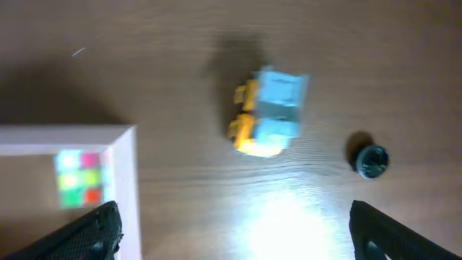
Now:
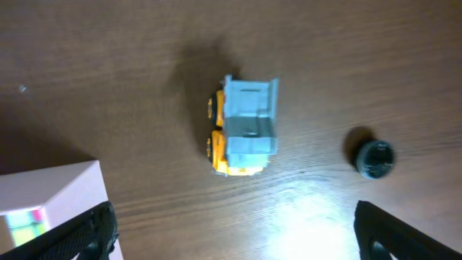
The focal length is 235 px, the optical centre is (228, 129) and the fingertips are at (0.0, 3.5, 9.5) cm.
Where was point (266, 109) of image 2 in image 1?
[294, 99]
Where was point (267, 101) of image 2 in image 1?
[296, 93]
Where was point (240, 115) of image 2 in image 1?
[272, 101]
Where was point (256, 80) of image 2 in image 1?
[289, 74]
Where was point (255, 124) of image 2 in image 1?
[283, 111]
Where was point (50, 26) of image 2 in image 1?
out of view
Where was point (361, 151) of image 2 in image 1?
[361, 152]
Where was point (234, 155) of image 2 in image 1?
[262, 134]
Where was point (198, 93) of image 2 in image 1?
[229, 80]
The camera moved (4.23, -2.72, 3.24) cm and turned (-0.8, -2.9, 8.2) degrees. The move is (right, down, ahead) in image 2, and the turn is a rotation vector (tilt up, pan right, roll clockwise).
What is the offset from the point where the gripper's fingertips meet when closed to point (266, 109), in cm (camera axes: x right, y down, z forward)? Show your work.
Same point in image 1: (294, 99)
Lens distortion: small
With the camera's turn undone = (294, 99) rotated by (0.8, 2.9, -8.2) degrees = (302, 85)
Disparity in x = 302 - 266 = 36 px
Pixels from centre = 302 - 228 = 74 px
Depth = (focal length * move right - pixels from centre * move ahead) / disparity = (235 * 4.23 - 74 * 3.24) / 36 = (994.05 - 239.76) / 36 = 754.29 / 36 = 21.0 cm
Right of the camera = (x - centre x) * depth / focal length = (266 - 228) * 21.0 / 235 = 3.4 cm
Down from the camera = (y - centre y) * depth / focal length = (109 - 129) * 21.0 / 235 = -1.8 cm
Offset = (right, down, depth) - fingertips = (3.4, -1.8, 21.0) - (0.0, 3.5, 9.5) = (3.4, -5.3, 11.5) cm
Between the fingers? no
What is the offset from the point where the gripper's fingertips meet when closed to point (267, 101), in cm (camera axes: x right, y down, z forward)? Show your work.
Same point in image 1: (296, 93)
Lens distortion: small
With the camera's turn undone = (296, 93) rotated by (0.8, 2.9, -8.2) degrees = (303, 79)
Disparity in x = 303 - 267 = 36 px
Pixels from centre = 303 - 228 = 75 px
Depth = (focal length * move right - pixels from centre * move ahead) / disparity = (235 * 4.23 - 75 * 3.24) / 36 = (994.05 - 243) / 36 = 751.05 / 36 = 20.9 cm
Right of the camera = (x - centre x) * depth / focal length = (267 - 228) * 20.9 / 235 = 3.5 cm
Down from the camera = (y - centre y) * depth / focal length = (101 - 129) * 20.9 / 235 = -2.5 cm
Offset = (right, down, depth) - fingertips = (3.5, -2.5, 20.9) - (0.0, 3.5, 9.5) = (3.5, -6.0, 11.4) cm
Between the fingers? no
